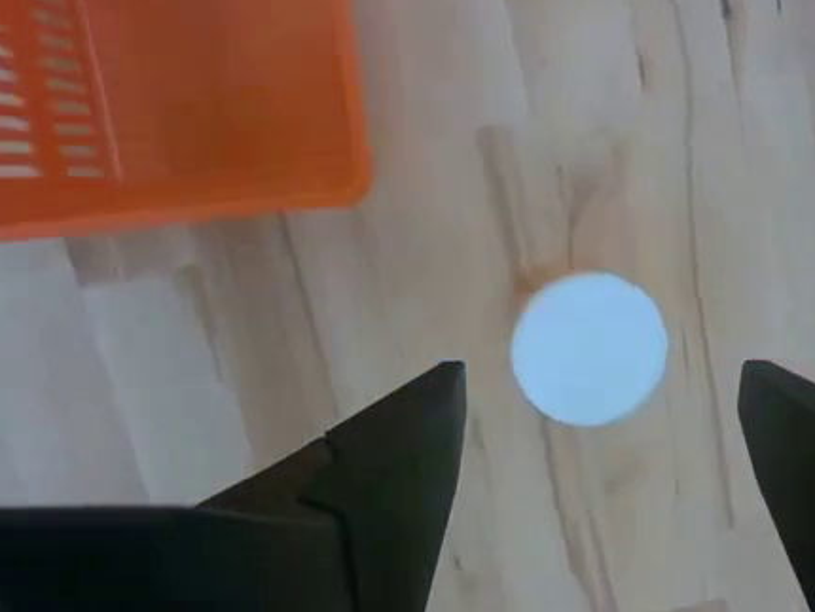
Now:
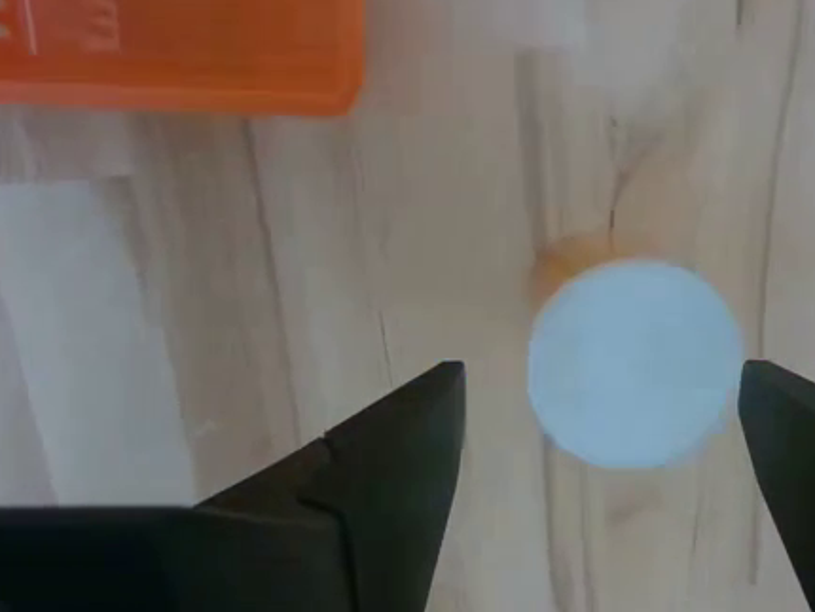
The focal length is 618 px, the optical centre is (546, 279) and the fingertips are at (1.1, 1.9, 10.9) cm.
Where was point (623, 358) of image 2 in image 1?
[579, 343]
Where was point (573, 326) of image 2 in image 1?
[541, 330]
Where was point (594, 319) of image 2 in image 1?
[553, 318]
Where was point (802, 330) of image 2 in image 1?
[734, 308]
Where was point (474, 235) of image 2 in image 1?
[463, 274]
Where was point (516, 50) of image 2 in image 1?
[477, 129]
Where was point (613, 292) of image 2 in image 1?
[564, 298]
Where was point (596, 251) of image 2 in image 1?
[558, 272]
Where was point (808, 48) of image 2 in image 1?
[699, 97]
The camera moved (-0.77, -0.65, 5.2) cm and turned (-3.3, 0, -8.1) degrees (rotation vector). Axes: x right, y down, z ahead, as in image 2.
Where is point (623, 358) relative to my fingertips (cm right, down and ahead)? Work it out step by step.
Match in image 1: (579, 343)
Lens distortion: small
Corrected for the turn = (579, 343) rotated by (3.3, 0, 8.1) degrees = (572, 311)
Disparity in x = 572 - 623 = -51 px
Pixels from centre = 572 - 546 = 26 px
Depth = (focal length * move right - pixels from centre * move ahead) / disparity = (618 * (-0.77) - 26 * 5.2) / (-51) = (-475.86 - 135.2) / (-51) = -611.06 / (-51) = 12.0 cm
Right of the camera = (x - centre x) * depth / focal length = (623 - 546) * 12.0 / 618 = 1.5 cm
Down from the camera = (y - centre y) * depth / focal length = (358 - 279) * 12.0 / 618 = 1.5 cm
From the fingertips = (right, down, depth) - fingertips = (1.5, 1.5, 12.0) - (1.1, 1.9, 10.9) = (0.4, -0.4, 1.1) cm
Would the fingertips close on that exact spot? maybe
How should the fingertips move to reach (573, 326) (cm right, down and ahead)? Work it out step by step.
Match in image 1: (541, 330)
Lens distortion: small
Corrected for the turn = (541, 330) rotated by (3.3, 0, 8.1) degrees = (536, 293)
Disparity in x = 536 - 573 = -37 px
Pixels from centre = 536 - 546 = -10 px
Depth = (focal length * move right - pixels from centre * move ahead) / disparity = (618 * (-0.77) - (-10) * 5.2) / (-37) = (-475.86 - (-52)) / (-37) = -423.86 / (-37) = 11.5 cm
Right of the camera = (x - centre x) * depth / focal length = (573 - 546) * 11.5 / 618 = 0.5 cm
Down from the camera = (y - centre y) * depth / focal length = (326 - 279) * 11.5 / 618 = 0.9 cm
From the fingertips = (right, down, depth) - fingertips = (0.5, 0.9, 11.5) - (1.1, 1.9, 10.9) = (-0.6, -1.0, 0.6) cm
Would the fingertips close on that exact spot? maybe
